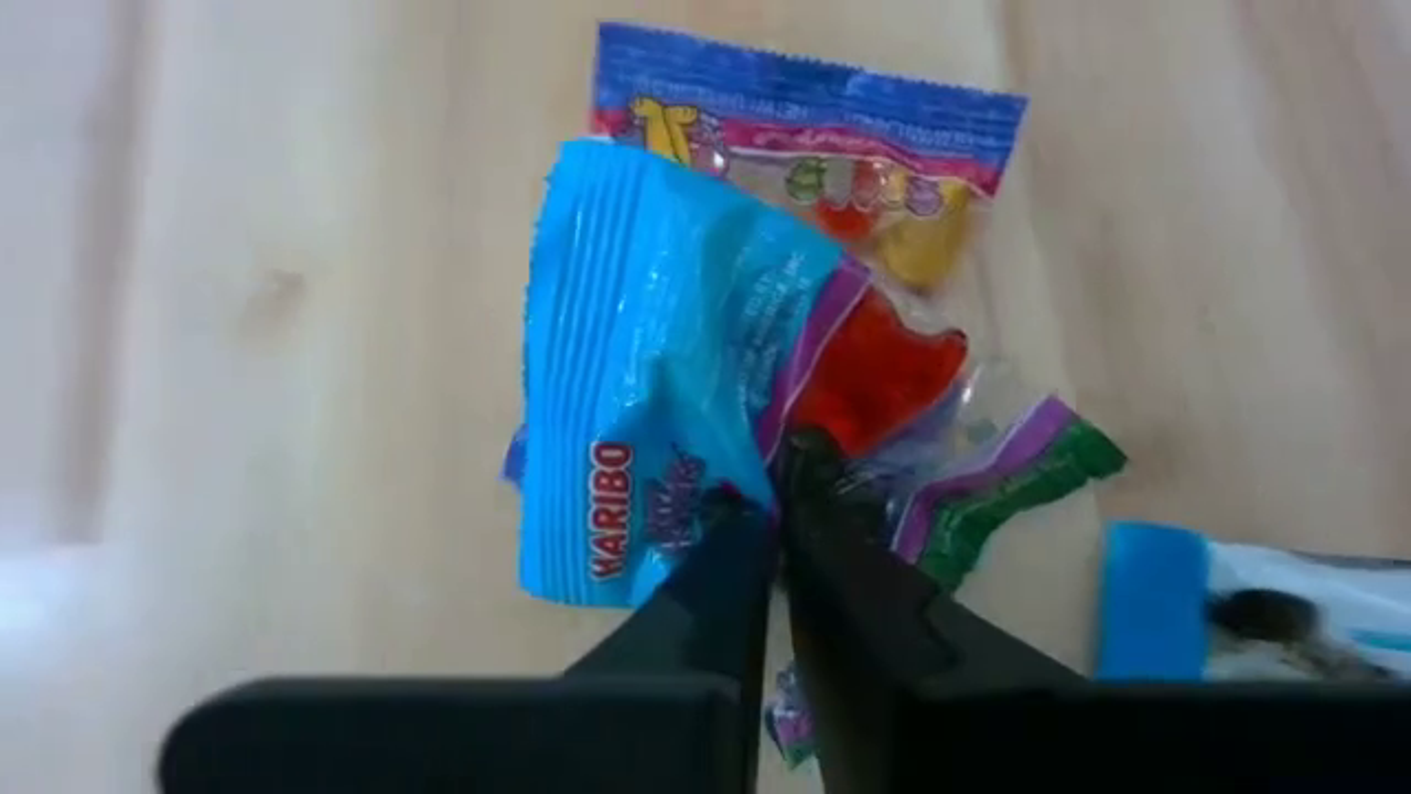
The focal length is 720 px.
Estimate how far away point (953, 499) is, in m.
0.11
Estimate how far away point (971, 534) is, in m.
0.11
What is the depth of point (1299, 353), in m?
0.12
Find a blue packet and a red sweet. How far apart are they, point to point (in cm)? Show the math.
Blue packet: at (693, 296), depth ≈ 9.5 cm
Red sweet: at (885, 371), depth ≈ 10.4 cm
Offset across the image ≈ 2.9 cm
Depth offset = 10.4 - 9.5 = 0.9 cm
Total distance = √(offset across the image² + depth offset²) = √(2.9² + 0.9²) = 3.0 cm
